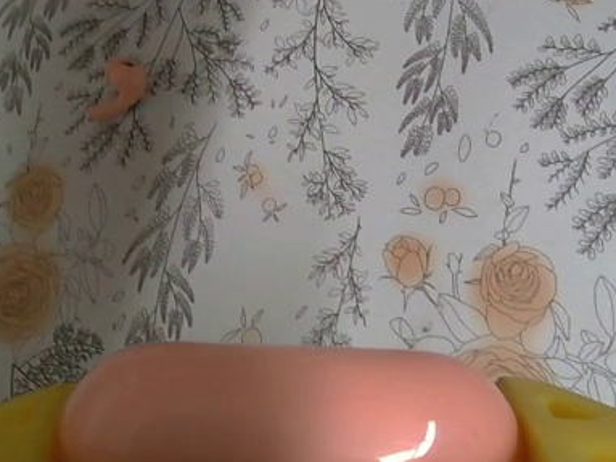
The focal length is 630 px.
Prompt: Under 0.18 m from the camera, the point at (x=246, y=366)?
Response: yes

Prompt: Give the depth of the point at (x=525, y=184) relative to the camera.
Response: 0.236 m

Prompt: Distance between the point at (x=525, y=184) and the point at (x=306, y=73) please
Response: 0.098 m

